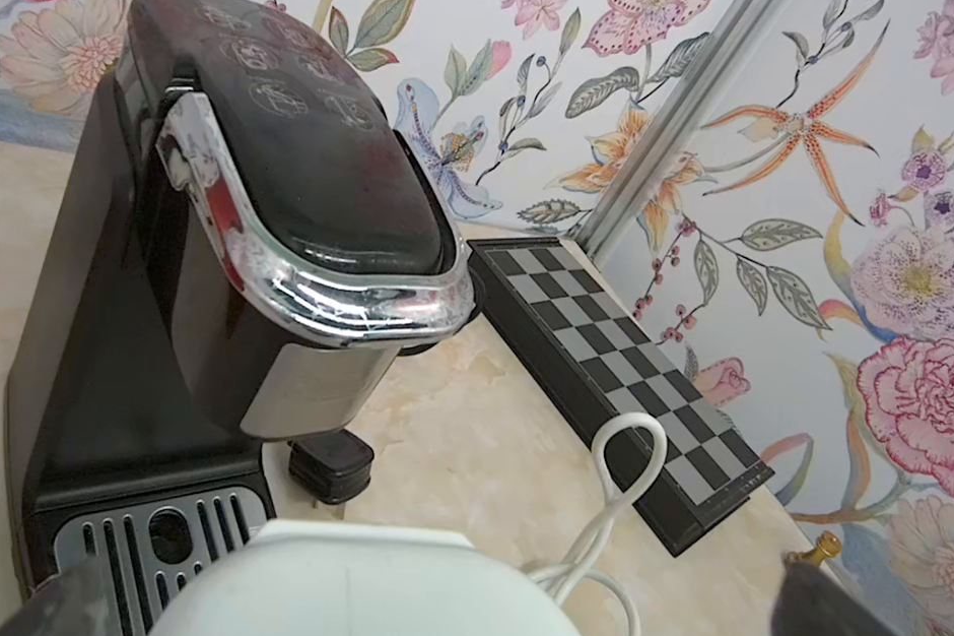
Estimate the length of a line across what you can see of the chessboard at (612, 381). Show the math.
Actual size ≈ 31.5 cm
Edge pixels: (495, 240), (725, 516)
Apparent size = √((725 - 495)² + (516 - 240)²) = 359 px
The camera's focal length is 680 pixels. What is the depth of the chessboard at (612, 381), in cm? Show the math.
Distance = focal length · actual size / apparent size = 680 · 31.5 / 359 = 59.7 cm
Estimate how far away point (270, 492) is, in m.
0.381
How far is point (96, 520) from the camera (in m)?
0.322
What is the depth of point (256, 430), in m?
0.236
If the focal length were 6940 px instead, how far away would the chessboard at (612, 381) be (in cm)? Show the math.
Distance = focal length · actual size / apparent size = 6940 · 31.5 / 359 = 608.9 cm
